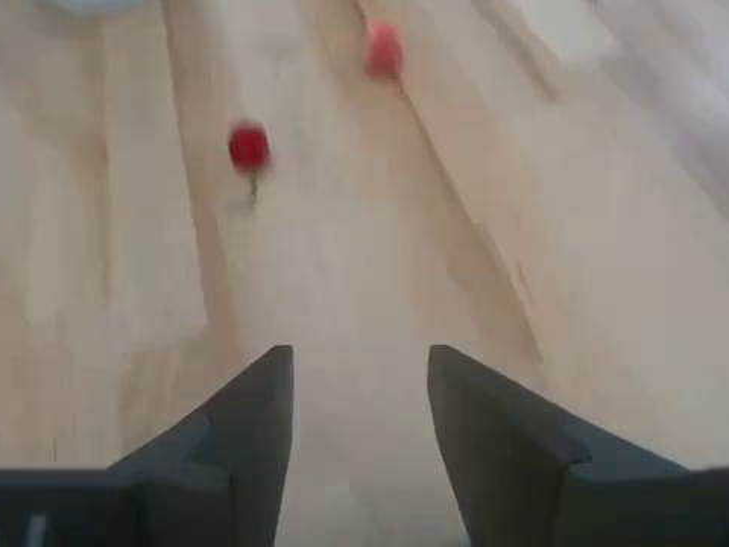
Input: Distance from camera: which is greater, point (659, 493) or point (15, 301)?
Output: point (15, 301)
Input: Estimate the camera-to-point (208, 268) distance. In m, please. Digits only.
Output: 0.25
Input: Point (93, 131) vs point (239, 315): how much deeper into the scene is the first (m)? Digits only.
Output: 0.07
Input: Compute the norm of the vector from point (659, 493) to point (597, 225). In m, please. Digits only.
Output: 0.22
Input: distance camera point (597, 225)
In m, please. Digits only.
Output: 0.25
